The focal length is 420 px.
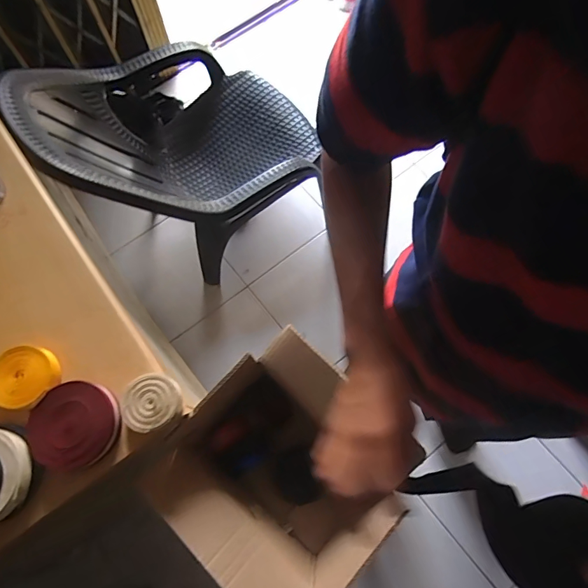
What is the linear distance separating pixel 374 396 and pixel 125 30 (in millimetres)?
1739

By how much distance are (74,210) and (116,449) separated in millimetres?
829

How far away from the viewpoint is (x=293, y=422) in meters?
0.810

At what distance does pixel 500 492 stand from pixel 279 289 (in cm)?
113.4

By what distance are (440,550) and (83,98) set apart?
1.603m

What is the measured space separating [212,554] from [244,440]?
0.698 ft

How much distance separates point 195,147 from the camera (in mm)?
1367

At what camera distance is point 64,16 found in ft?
4.467

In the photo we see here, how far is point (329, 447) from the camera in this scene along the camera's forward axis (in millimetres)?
374

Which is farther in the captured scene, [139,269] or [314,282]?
[314,282]

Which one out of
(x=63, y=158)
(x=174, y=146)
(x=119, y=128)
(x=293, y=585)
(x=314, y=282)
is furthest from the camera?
(x=314, y=282)

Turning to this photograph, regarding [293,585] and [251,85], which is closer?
[293,585]

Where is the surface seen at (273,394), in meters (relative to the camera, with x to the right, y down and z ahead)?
(-0.039, 0.195, 0.805)

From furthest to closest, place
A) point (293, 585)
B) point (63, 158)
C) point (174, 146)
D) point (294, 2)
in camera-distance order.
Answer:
point (294, 2)
point (174, 146)
point (63, 158)
point (293, 585)

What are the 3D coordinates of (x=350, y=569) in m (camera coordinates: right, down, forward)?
(0.080, 0.392, 0.579)

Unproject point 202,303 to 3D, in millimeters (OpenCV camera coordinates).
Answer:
(-307, 33, 1428)

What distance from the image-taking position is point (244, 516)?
25.57 inches

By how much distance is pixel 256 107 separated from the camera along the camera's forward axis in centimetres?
139.2

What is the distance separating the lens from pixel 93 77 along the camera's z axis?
1.138 meters

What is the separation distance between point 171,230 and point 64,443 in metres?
1.030

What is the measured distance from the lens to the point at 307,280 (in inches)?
59.80

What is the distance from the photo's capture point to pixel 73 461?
545 millimetres
